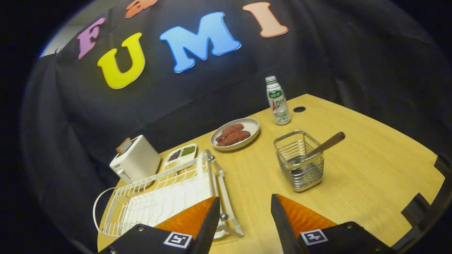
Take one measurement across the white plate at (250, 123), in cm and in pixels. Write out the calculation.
Real size ~ 20.0 cm
Edge pixels: (213, 145), (259, 122)
Size in the image = sqrt((259 - 213)**2 + (145 - 122)**2) = 51 px
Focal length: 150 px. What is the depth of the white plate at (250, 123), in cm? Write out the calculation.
Depth = focal length * real size / size in the image = 150 * 20.0 / 51 = 58.8 cm
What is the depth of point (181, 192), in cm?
36.7
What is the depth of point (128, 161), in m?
0.405
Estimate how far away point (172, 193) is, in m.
0.374
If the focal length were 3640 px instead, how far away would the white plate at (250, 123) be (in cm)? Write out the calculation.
Depth = focal length * real size / size in the image = 3640 * 20.0 / 51 = 1427.5 cm
